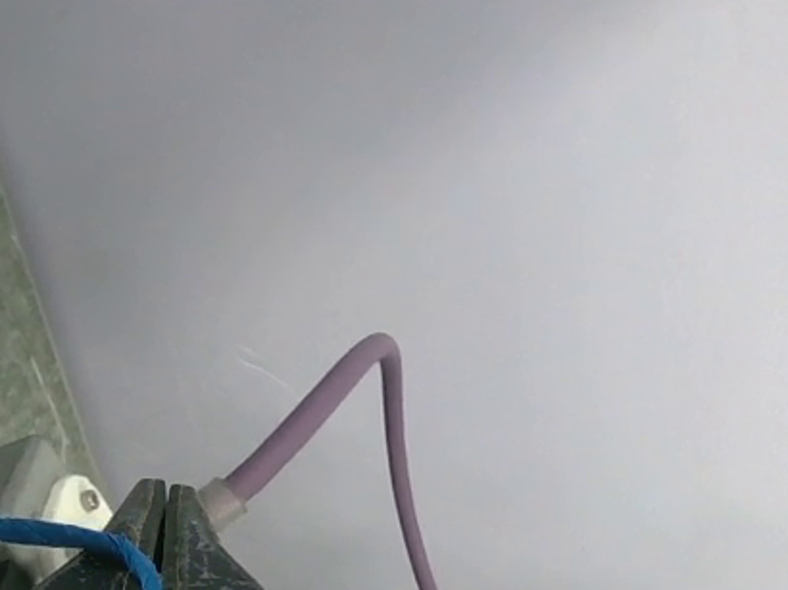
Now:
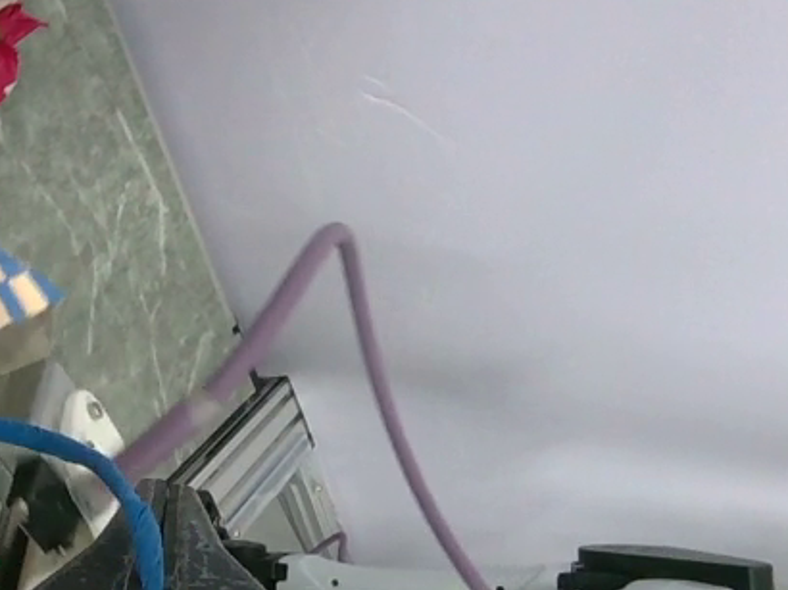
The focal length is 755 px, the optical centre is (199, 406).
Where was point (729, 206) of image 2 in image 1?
[515, 464]
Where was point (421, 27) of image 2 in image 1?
[284, 316]
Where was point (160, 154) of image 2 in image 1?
[65, 394]
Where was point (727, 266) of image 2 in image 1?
[519, 509]
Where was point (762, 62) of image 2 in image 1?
[524, 366]
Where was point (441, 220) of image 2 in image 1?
[301, 461]
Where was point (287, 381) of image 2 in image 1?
out of view
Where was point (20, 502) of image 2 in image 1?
moved
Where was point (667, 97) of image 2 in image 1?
[465, 383]
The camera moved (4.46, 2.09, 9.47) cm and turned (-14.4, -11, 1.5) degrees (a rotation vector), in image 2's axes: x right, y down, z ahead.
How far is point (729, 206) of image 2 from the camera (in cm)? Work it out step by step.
Same point in image 1: (515, 464)
Lens distortion: too large to triangulate
Depth by eye ≈ 55.7 cm
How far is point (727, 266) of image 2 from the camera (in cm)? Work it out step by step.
Same point in image 1: (519, 509)
Lens distortion: too large to triangulate
Depth by eye ≈ 57.9 cm
